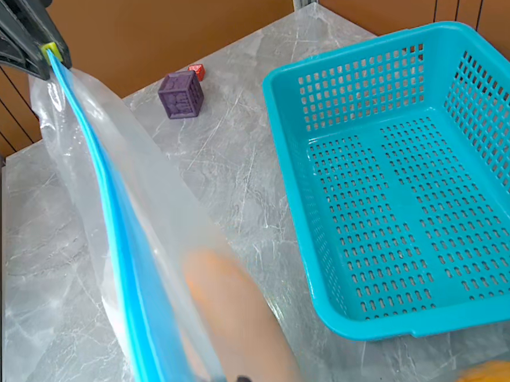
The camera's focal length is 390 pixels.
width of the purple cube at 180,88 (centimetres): 7.2
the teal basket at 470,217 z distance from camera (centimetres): 42.9
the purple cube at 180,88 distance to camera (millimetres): 650
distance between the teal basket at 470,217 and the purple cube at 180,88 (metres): 0.449
